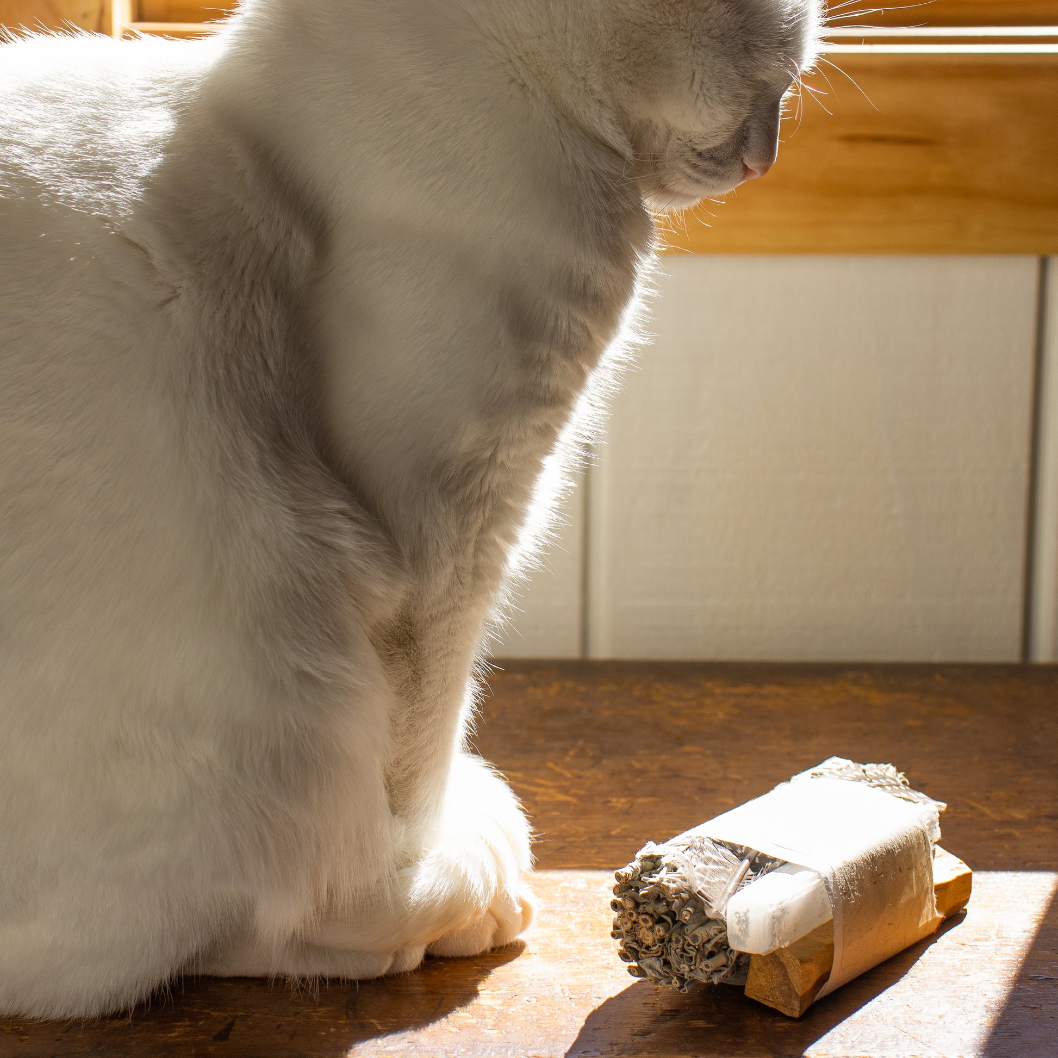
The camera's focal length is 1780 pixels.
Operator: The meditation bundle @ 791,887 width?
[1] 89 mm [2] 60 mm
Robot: 2
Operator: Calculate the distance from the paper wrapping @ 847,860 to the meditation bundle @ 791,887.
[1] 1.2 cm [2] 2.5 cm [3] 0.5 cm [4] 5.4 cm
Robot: 2
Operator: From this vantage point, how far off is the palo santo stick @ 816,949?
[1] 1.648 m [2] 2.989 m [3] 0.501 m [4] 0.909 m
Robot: 3
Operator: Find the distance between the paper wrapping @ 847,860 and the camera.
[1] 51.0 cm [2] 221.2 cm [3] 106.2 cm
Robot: 1
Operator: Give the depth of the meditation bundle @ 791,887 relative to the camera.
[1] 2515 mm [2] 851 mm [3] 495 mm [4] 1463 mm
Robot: 3
